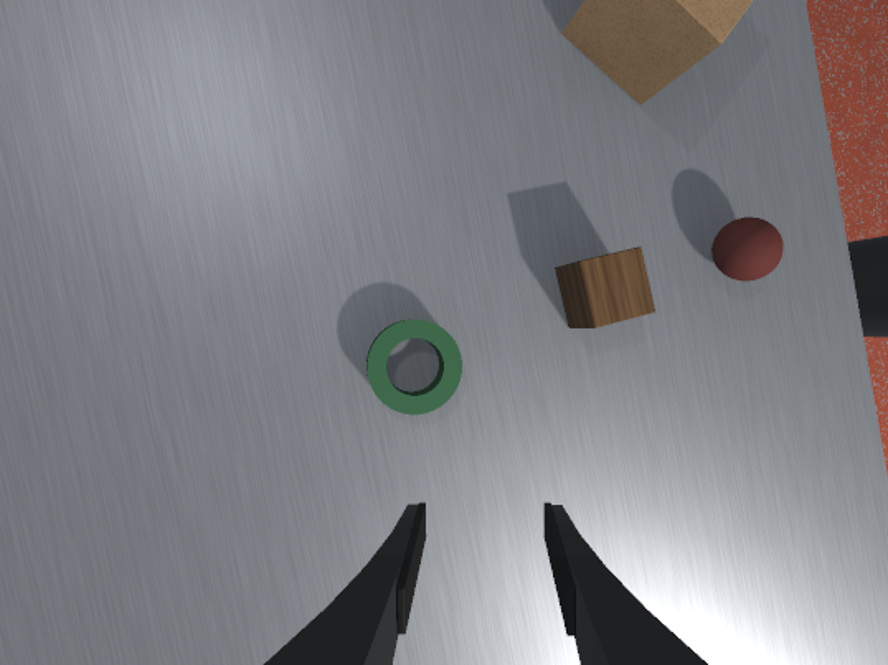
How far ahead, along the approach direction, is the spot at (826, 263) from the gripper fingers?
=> 27.2 cm
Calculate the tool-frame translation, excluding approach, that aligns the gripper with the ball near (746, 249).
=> 15.7 cm right, 6.8 cm up
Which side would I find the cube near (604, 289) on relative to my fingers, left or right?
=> right
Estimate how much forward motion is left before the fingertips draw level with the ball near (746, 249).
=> 21.7 cm
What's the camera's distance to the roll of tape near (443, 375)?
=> 30.5 cm
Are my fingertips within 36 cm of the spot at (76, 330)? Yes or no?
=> yes
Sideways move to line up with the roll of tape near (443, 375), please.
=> 2.2 cm left
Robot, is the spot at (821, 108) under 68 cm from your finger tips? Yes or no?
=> yes
